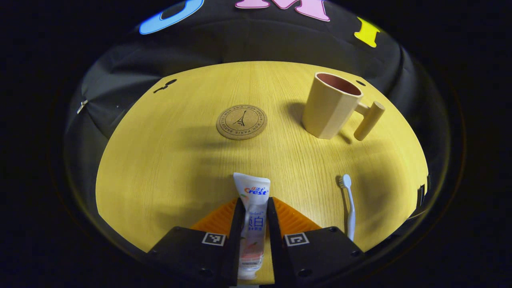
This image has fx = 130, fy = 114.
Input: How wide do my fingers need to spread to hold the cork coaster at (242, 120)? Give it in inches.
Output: 3.7
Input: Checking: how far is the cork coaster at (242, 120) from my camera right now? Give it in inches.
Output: 9.0
